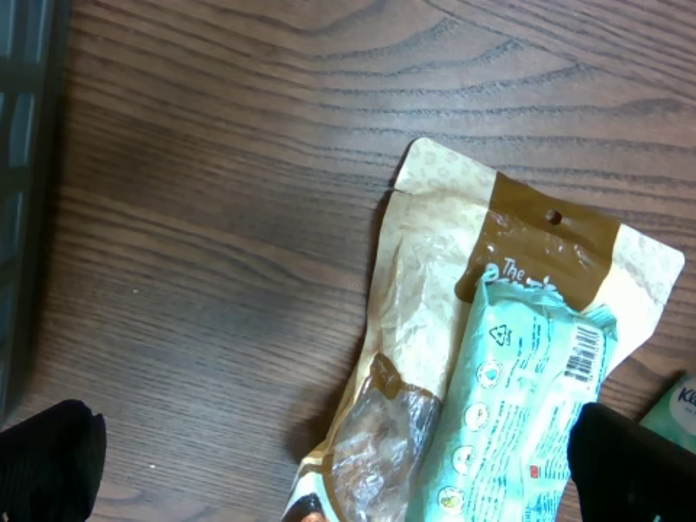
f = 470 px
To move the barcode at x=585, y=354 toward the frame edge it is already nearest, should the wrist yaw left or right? Left
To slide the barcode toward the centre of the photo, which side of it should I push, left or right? Right
